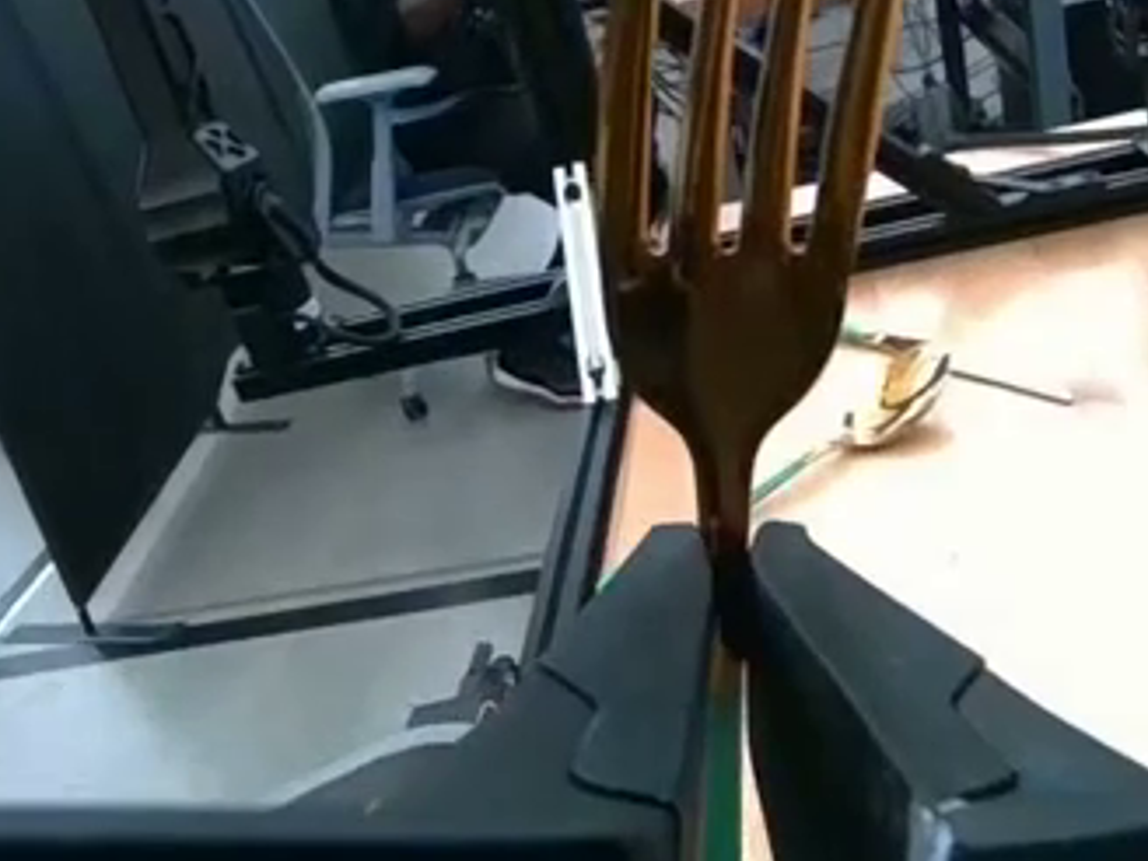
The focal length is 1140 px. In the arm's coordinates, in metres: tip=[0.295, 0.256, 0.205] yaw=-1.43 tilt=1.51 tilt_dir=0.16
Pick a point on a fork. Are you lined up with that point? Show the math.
Fork: pixel (729, 302)
Where the gripper would land if lowered straight down: (731, 586)
Gap right in the picture ≈ 0.007 m
Gap up in the picture ≈ 0.006 m
Picture right, in the arm's axes = (cos(yaw), sin(yaw)) = (cos(-1.43), sin(-1.43)) = (0.140, -0.990)
Picture up, in the arm's axes = (-sin(yaw), cos(yaw)) = (0.990, 0.140)
Move = gap right × picture right + gap up × picture up = 0.007 × (0.140, -0.990) + 0.006 × (0.990, 0.140) = (0.007, -0.006) m
Target = tip + move = (0.295, 0.256) + (0.007, -0.006) = (0.302, 0.250) m
Distance to move = √(0.007² + (-0.006)²) = 0.009 m
Lined up (within 0.02 m)? 0.009 < 0.02, so yes
